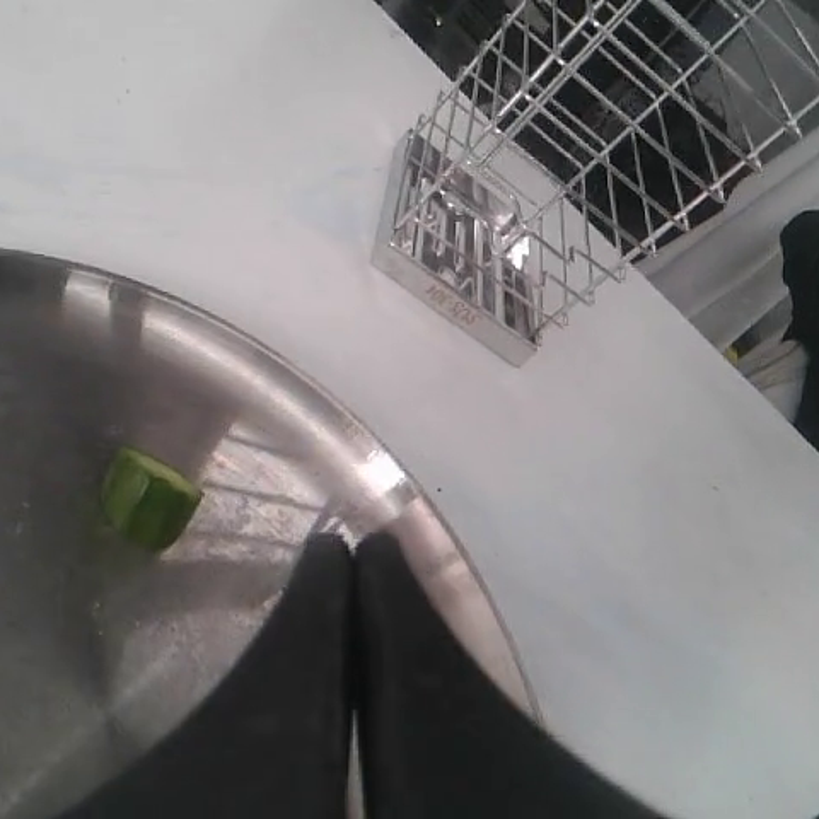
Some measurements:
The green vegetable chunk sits 0.224 m from the camera.
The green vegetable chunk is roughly 0.025 m across.
